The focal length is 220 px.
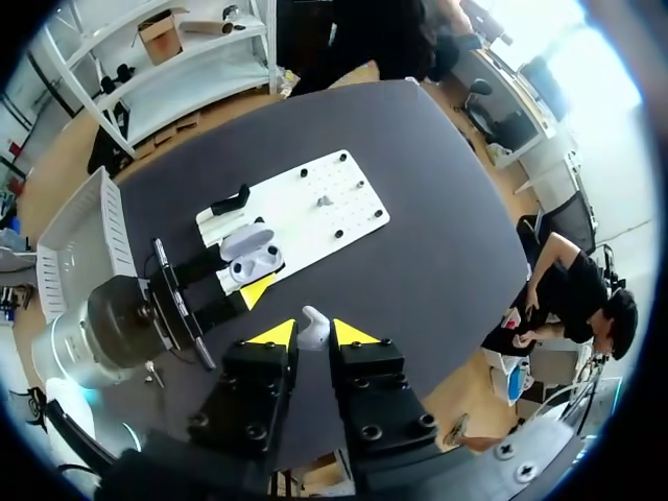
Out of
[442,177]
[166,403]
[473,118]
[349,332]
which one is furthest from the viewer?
[473,118]

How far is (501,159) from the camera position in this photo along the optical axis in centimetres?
138.5

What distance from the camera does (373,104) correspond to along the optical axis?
444 millimetres

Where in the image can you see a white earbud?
(314, 318)

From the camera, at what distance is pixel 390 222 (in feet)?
1.23

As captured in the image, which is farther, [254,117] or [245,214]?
[254,117]

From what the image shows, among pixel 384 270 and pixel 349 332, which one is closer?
pixel 349 332

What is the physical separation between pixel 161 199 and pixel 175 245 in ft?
0.34

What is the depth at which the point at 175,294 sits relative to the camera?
16.3 cm

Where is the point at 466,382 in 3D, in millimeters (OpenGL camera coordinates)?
(953, -916, -1001)

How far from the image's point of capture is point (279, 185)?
36.0 centimetres

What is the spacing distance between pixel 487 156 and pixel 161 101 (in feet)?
9.05

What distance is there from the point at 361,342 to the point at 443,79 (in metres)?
2.61

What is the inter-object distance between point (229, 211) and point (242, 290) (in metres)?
0.19

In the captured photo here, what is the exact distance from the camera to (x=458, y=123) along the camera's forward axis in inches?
59.81

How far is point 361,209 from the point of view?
1.211ft

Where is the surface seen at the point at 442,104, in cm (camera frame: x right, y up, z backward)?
(113.9, 131.0, -154.7)

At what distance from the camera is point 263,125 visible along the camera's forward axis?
0.39m
